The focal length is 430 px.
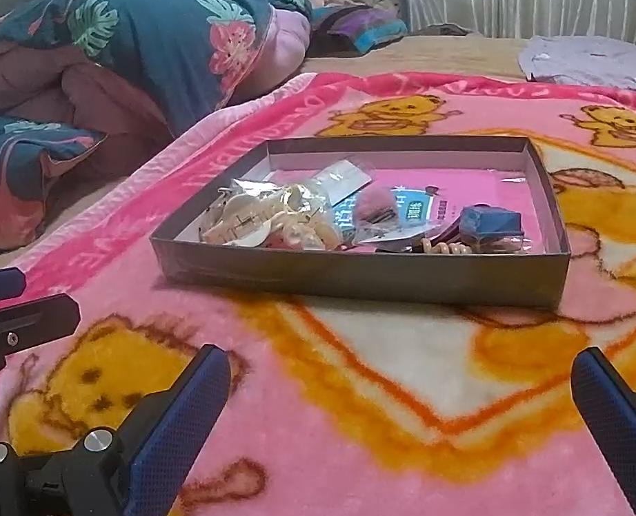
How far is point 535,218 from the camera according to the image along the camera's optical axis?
12.77 inches

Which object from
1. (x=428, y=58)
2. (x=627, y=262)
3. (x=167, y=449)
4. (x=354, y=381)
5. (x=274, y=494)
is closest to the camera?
(x=167, y=449)

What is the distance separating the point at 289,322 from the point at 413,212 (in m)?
0.154

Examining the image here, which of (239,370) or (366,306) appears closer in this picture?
(239,370)

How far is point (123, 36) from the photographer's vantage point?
1.713 feet

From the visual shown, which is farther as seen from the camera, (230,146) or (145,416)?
(230,146)

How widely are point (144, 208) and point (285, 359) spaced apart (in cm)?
33.2

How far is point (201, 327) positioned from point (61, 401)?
0.115 m

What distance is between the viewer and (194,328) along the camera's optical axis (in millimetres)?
279

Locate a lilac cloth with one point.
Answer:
[632,71]

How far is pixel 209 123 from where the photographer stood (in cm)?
63.9

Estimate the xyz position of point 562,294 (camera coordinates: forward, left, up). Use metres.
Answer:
(0.233, -0.151, -0.025)

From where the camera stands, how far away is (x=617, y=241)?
0.275m

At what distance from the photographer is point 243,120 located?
0.680 metres

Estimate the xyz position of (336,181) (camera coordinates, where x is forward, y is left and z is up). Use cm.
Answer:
(40.6, -1.7, 7.4)

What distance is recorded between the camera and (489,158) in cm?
41.1

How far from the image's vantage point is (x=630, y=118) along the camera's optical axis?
0.502 metres
